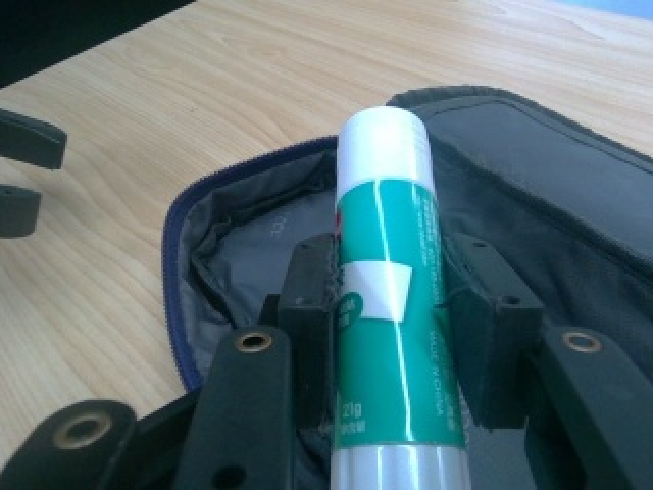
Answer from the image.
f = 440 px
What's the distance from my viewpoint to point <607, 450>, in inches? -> approximately 1.9 inches
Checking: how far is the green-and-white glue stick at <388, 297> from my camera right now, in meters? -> approximately 0.087 meters
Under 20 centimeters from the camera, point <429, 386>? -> yes
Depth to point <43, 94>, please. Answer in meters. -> approximately 0.376 meters
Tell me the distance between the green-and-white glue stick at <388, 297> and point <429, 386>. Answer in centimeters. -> approximately 1.9 centimeters
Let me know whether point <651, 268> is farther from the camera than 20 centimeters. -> no
